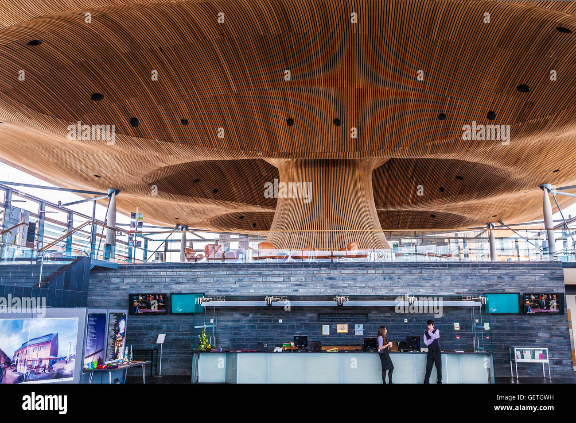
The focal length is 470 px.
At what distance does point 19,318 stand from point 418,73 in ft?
32.7

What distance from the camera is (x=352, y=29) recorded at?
10.3m

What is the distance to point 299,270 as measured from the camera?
1268 centimetres

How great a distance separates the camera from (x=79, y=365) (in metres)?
7.47

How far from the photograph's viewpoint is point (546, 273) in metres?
12.5

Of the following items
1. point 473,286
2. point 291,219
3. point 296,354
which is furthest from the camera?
point 291,219

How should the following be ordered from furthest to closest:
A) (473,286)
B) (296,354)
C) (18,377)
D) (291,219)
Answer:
(291,219)
(473,286)
(296,354)
(18,377)

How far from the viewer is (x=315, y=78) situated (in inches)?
467

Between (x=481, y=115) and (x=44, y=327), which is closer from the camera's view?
(x=44, y=327)

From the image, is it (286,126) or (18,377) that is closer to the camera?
(18,377)

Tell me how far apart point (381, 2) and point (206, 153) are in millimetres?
7737

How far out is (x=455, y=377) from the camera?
9883 mm

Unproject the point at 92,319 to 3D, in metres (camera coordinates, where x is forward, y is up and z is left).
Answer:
(8.49, -1.94, 3.52)

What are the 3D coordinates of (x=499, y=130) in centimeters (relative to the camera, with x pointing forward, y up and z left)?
(1366, 234, -613)

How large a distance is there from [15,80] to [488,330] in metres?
12.5

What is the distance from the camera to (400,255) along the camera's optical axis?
1283 centimetres

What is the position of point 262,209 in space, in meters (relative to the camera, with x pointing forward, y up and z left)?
(26.12, 0.11, 1.39)

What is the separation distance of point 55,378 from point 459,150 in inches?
518

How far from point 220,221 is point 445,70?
69.0 ft

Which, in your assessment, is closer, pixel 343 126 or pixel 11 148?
pixel 343 126

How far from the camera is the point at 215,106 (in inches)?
508

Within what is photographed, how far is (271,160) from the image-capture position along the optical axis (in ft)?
58.6

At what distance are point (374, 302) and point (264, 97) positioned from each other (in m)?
6.06
